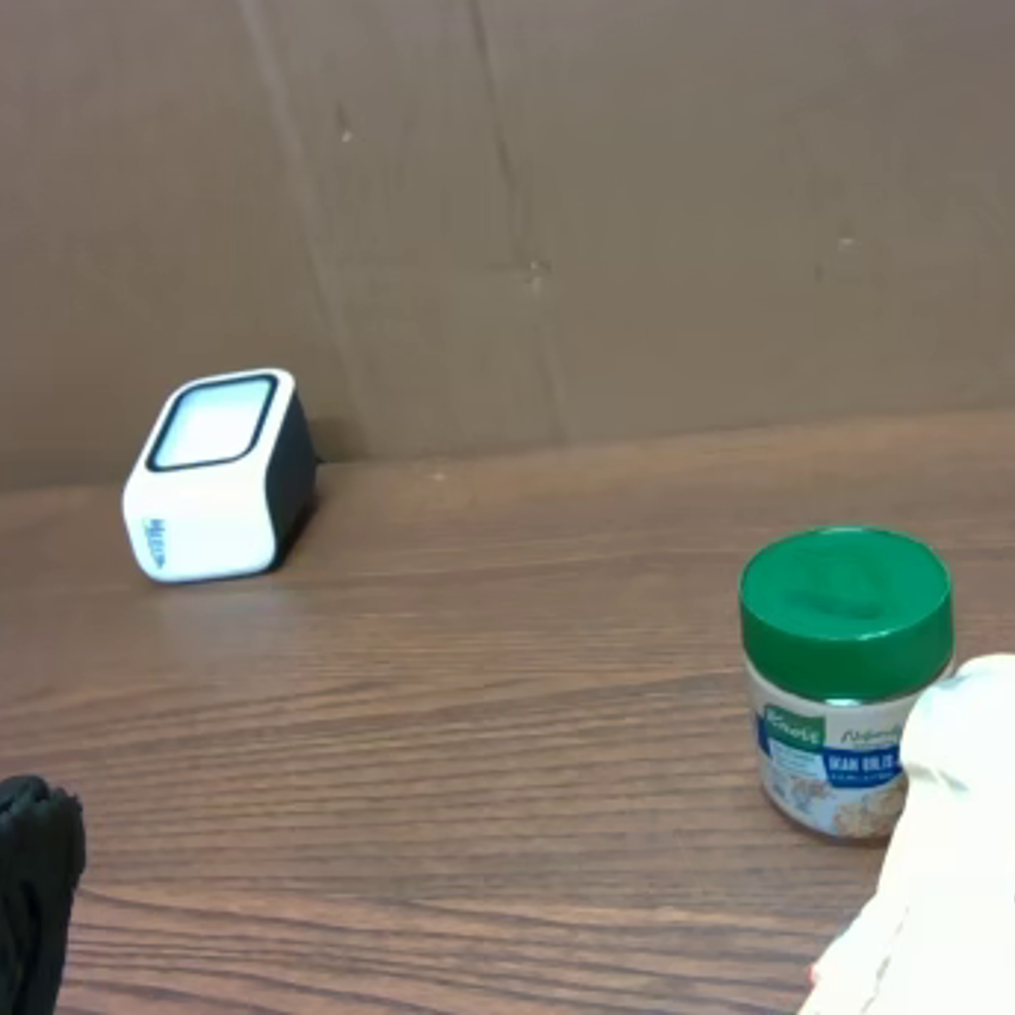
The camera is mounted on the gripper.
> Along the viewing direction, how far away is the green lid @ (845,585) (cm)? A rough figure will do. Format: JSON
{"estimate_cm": 30}
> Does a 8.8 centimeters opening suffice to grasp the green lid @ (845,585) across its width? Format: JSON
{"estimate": true}
